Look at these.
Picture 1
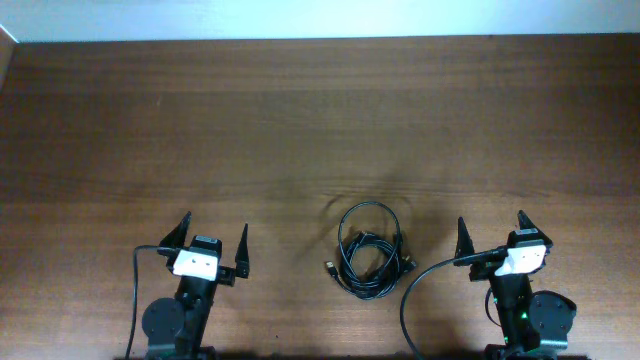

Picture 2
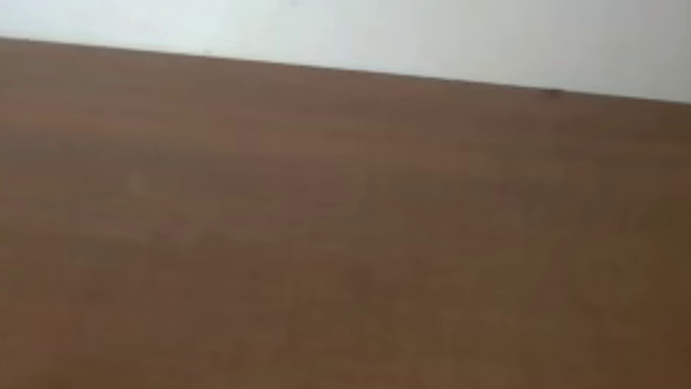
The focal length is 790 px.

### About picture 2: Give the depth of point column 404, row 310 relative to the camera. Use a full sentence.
Point column 404, row 310 appears at a camera distance of 386 millimeters.

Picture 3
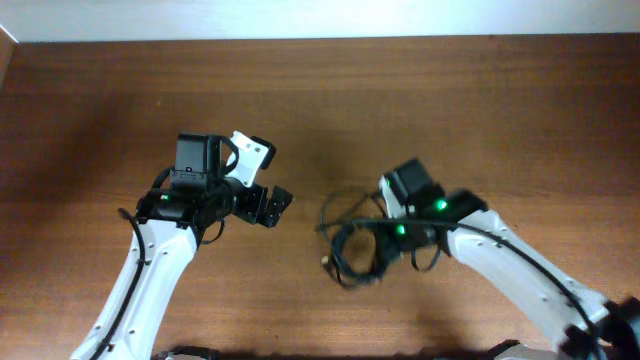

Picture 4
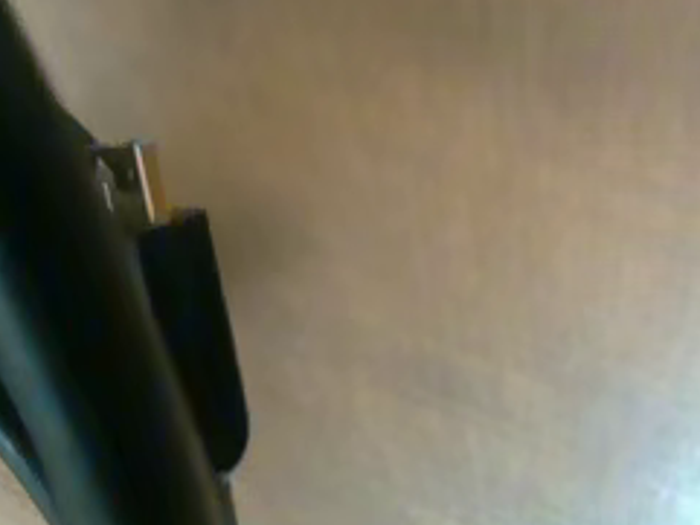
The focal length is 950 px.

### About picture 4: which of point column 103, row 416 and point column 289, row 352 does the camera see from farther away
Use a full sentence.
Between point column 103, row 416 and point column 289, row 352, the one lying at greater depth is point column 289, row 352.

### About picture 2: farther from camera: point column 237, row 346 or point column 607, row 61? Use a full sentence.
Of point column 237, row 346 and point column 607, row 61, the one with the larger depth is point column 607, row 61.

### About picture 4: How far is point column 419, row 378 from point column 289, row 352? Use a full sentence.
Measured in 3D, the distance from point column 419, row 378 to point column 289, row 352 is 23 millimeters.

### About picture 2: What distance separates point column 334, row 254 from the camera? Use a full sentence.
From where the picture was taken, point column 334, row 254 is about 420 millimeters away.

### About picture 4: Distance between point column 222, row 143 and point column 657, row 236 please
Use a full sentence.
The vector from point column 222, row 143 to point column 657, row 236 has a length of 70 millimeters.

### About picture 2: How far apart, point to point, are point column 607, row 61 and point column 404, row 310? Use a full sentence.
Measured point to point, point column 607, row 61 and point column 404, row 310 are 322 millimeters apart.

